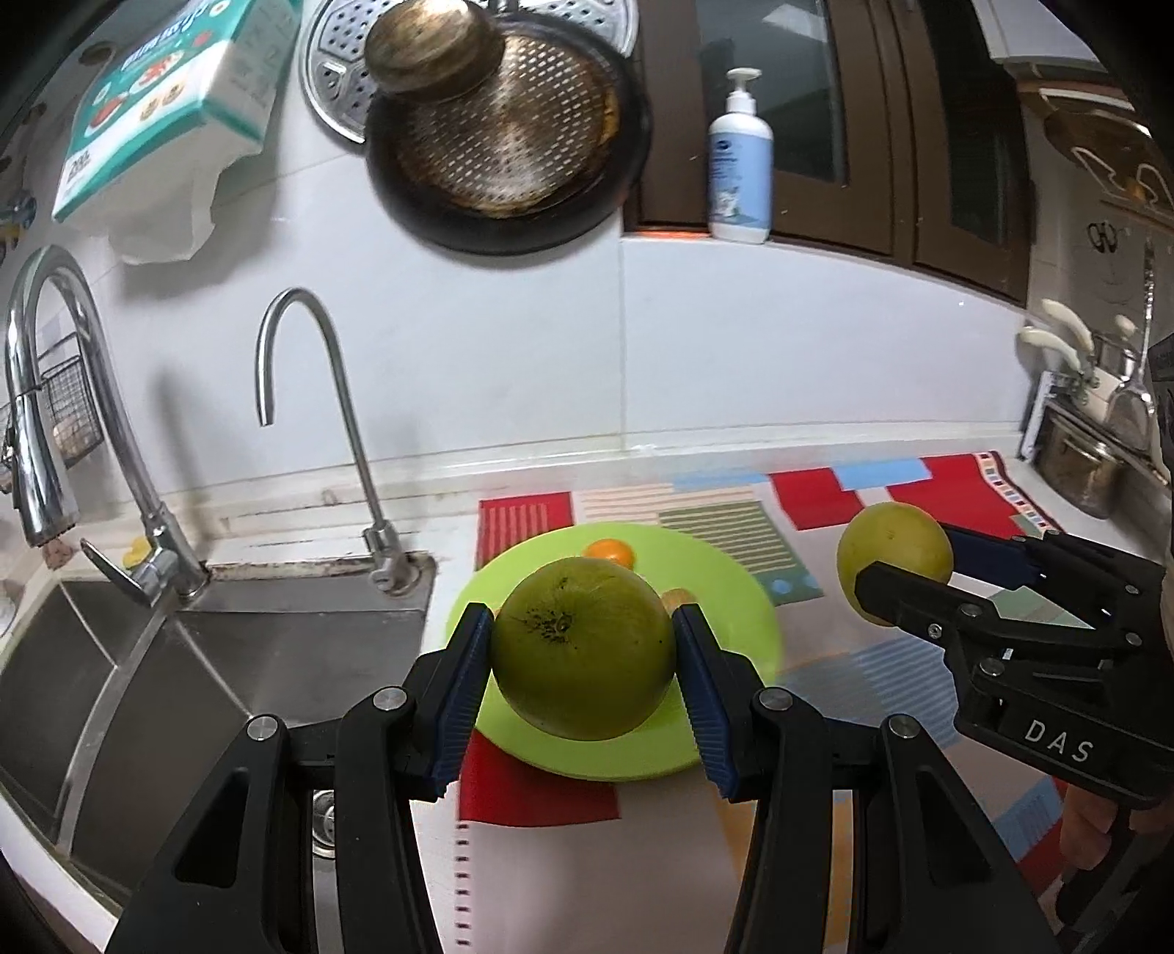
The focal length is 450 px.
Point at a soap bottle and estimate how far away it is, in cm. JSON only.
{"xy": [739, 137], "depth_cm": 29.0}
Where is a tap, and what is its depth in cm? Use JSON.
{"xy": [393, 574], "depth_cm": 34.1}
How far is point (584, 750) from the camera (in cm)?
21.3
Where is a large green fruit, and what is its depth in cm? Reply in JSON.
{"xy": [580, 650], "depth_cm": 9.7}
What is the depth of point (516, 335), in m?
0.372
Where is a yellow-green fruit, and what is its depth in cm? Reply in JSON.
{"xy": [890, 531], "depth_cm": 13.2}
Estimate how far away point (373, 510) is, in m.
0.337
